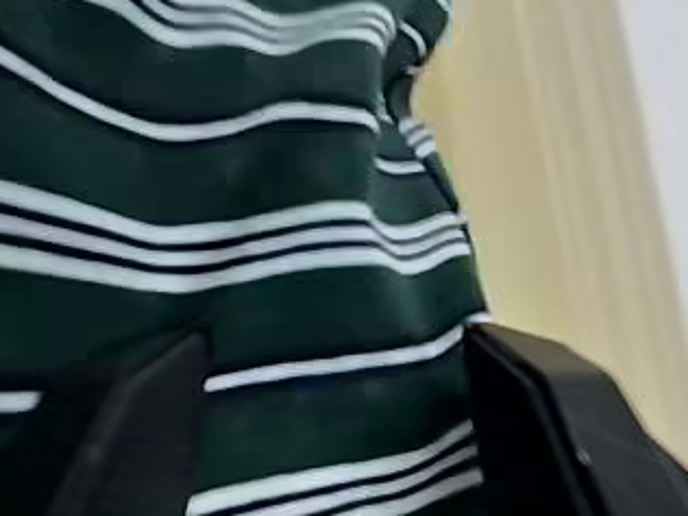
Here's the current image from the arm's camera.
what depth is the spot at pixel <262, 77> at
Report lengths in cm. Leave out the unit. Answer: 12.8
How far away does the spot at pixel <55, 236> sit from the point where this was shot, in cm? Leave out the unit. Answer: 9.2
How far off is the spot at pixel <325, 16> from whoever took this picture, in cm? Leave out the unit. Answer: 14.5
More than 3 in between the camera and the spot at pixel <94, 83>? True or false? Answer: true
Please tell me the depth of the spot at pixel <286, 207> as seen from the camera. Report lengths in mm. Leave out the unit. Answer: 118
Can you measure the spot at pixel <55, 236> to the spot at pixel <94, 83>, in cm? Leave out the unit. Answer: 2.7
